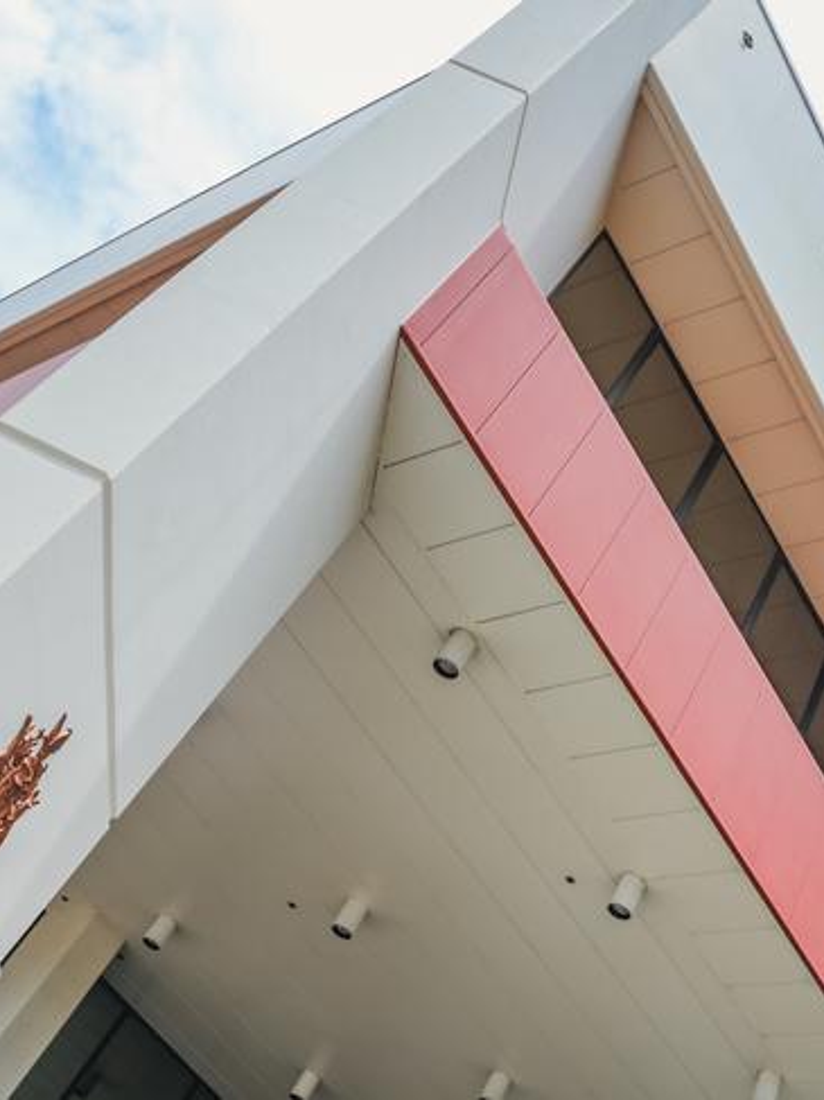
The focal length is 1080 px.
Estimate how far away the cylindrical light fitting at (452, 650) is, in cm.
554.3
